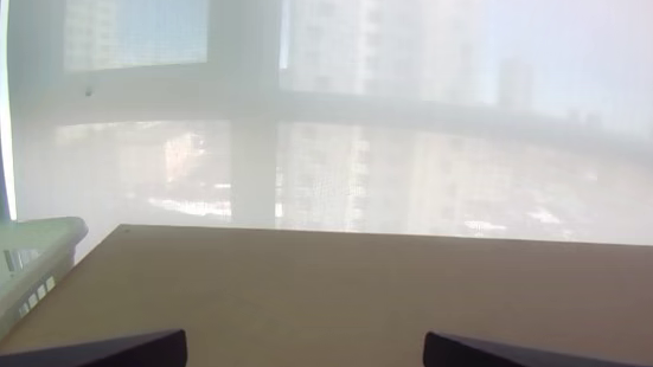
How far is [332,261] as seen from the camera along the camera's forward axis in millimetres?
447

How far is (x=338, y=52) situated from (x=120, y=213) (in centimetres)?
52.6

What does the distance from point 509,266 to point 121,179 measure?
69.3cm

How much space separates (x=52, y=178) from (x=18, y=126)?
14.7 centimetres

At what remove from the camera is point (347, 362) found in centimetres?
27.9

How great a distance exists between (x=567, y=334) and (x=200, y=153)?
2.133 feet

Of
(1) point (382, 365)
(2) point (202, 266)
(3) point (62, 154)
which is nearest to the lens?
(1) point (382, 365)

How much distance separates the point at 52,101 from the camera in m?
0.685

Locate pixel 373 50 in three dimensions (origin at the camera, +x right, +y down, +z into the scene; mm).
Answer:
(86, -242, 708)

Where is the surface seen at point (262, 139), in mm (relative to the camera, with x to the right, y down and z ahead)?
(-115, -82, 736)

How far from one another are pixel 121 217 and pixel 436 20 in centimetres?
72.0

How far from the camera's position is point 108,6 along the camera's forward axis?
0.653 meters

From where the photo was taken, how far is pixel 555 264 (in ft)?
1.539

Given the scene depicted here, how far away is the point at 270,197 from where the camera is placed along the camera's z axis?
0.761 m

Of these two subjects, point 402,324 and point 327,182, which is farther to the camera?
point 327,182

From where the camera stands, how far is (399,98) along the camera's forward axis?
2.395 feet

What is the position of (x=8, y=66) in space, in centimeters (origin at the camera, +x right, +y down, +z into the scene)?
(-66.7, -28.0, 65.7)

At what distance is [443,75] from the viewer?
72.2 cm

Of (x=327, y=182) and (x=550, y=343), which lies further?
(x=327, y=182)

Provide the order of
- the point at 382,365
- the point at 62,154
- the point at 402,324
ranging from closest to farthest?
the point at 382,365 < the point at 402,324 < the point at 62,154

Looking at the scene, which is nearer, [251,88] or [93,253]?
[93,253]

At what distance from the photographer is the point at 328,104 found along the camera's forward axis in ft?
2.385

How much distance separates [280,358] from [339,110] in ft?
1.720
